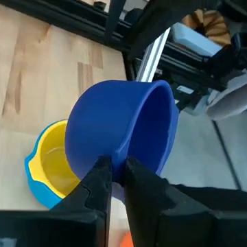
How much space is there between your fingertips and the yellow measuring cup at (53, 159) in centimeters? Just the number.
14.1
